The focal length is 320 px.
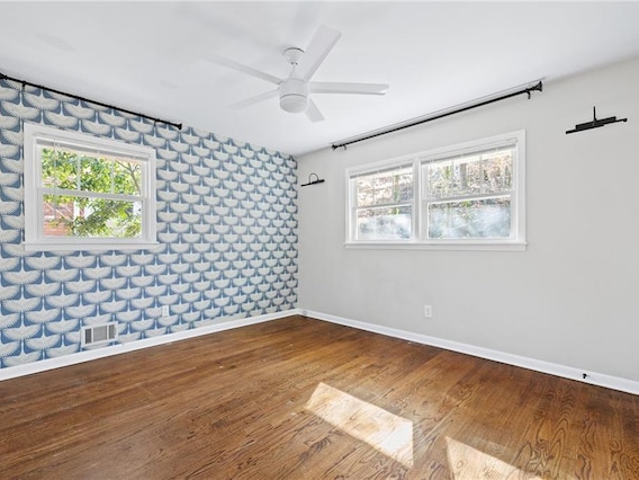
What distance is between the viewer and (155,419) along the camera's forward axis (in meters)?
2.13

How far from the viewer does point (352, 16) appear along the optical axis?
209 cm

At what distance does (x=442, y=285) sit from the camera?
3627 mm

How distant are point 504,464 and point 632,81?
116 inches

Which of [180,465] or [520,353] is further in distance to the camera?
[520,353]

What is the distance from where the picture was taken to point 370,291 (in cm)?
430

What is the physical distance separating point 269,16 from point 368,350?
3101 mm

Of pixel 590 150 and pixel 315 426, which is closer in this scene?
pixel 315 426

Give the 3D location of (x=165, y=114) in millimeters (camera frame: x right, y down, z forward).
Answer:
(-1739, -1417, 3621)

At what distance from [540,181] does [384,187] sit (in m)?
1.74

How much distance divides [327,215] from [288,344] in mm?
1997

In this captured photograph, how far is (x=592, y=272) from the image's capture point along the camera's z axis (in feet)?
8.96

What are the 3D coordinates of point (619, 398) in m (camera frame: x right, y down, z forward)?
(2.21, 1.17, 2.45)

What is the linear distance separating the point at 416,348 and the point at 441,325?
0.39m

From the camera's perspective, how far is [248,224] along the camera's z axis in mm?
4623

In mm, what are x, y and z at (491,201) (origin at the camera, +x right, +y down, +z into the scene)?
(1737, -394, 3326)

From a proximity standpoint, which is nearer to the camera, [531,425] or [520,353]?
[531,425]

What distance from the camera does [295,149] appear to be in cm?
493

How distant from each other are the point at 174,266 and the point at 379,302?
259 centimetres

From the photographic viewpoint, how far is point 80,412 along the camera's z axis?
2.20 meters

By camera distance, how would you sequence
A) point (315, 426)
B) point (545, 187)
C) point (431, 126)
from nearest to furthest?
1. point (315, 426)
2. point (545, 187)
3. point (431, 126)

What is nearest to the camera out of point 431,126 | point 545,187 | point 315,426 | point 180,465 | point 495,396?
point 180,465

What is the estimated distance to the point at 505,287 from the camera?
3181 mm
